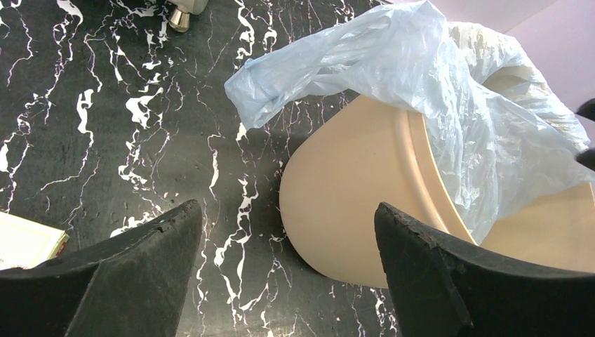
[request] how far the tan bin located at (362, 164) from gripper fingers
Round it.
[reply] 4 inches
[request] How far forward is the trash bag located at (453, 71), measured from the fingertips along where the gripper points? Round it.
[reply] 3 inches
[request] Current distance from fingertips to the box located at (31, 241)? Round it.
[reply] 9 inches
[request] What left-right shift would put the TCP in line with the trash bag located at (453, 71)? Round it.
[reply] right: 4 inches
